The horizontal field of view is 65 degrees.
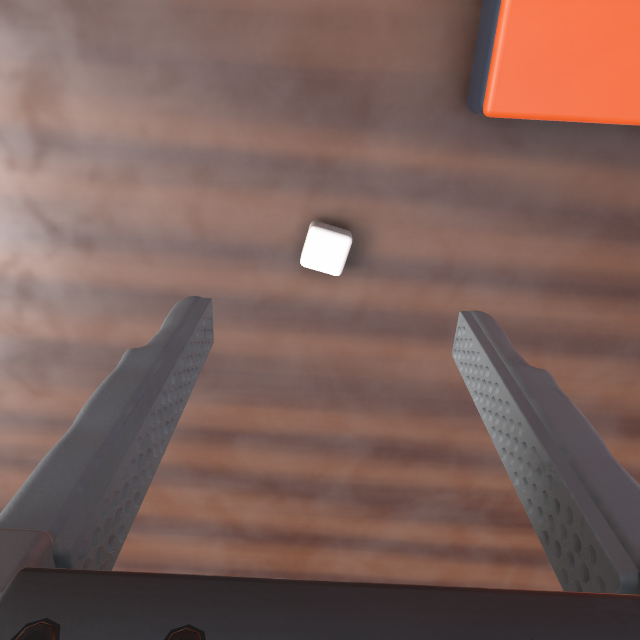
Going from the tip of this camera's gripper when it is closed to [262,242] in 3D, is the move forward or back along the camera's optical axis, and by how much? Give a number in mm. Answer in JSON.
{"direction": "forward", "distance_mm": 115}

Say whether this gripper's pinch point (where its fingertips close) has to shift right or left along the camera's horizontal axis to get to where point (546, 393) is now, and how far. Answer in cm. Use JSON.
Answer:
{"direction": "right", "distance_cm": 4.9}

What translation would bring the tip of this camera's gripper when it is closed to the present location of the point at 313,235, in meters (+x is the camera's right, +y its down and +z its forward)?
(-0.008, -0.047, 0.097)

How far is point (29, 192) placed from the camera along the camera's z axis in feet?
0.896

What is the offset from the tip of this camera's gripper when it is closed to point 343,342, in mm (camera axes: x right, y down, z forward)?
(10, 12, 141)

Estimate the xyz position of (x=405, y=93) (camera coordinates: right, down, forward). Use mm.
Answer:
(43, -113, 250)

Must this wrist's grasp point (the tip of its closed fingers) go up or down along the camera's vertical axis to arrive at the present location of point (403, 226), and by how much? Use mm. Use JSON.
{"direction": "up", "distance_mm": 54}

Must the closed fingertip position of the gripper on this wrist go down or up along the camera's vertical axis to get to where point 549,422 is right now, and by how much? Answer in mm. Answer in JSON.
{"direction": "down", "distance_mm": 20}

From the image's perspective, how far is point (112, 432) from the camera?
0.098 meters

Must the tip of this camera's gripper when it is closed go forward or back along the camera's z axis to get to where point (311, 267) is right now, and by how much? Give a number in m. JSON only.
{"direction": "forward", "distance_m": 0.104}

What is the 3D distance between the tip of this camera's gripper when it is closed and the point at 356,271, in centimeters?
12.6

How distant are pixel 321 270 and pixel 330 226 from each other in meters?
0.024

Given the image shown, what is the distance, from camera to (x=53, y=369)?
0.320 m

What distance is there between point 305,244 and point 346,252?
0.074 ft

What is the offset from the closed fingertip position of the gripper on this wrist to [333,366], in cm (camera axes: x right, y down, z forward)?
(0.4, 2.7, 14.8)

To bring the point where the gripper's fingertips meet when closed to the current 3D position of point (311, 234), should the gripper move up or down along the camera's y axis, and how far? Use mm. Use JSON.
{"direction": "up", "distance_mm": 47}

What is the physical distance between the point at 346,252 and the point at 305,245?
22mm

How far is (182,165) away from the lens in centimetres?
26.6

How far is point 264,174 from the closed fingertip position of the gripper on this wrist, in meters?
0.132

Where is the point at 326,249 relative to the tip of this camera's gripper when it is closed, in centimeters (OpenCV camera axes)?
(-0.1, -4.0, 10.0)
